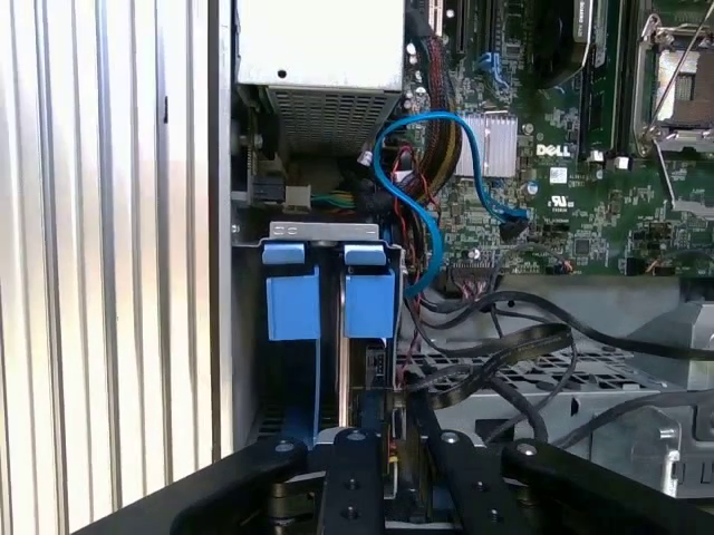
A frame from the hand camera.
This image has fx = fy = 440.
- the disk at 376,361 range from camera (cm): 19.0
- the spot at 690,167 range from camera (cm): 33.6
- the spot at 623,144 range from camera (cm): 31.4
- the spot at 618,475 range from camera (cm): 9.0
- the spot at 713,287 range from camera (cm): 35.1
